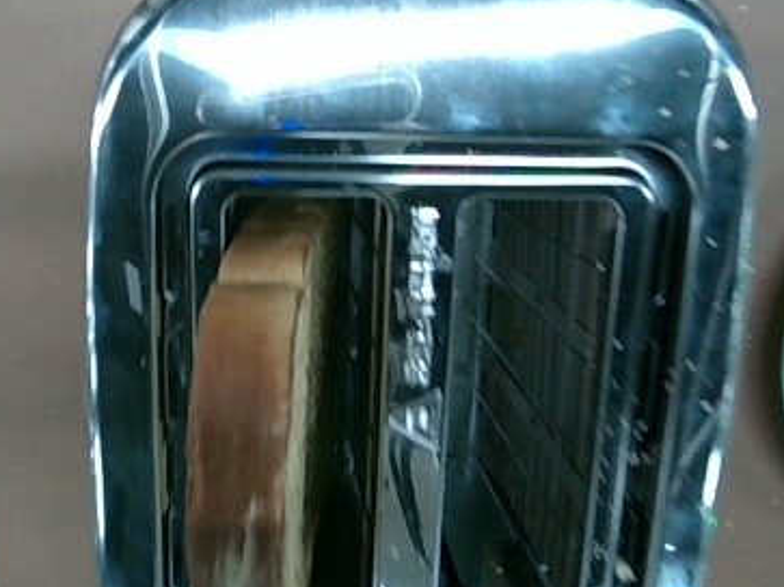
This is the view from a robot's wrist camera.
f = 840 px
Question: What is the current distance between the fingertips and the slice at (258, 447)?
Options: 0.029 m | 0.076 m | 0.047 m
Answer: 0.029 m

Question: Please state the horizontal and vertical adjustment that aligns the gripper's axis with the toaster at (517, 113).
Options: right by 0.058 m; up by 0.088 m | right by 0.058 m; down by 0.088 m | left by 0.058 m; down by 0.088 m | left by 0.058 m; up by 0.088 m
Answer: right by 0.058 m; up by 0.088 m

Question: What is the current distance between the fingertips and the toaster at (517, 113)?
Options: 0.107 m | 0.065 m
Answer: 0.107 m

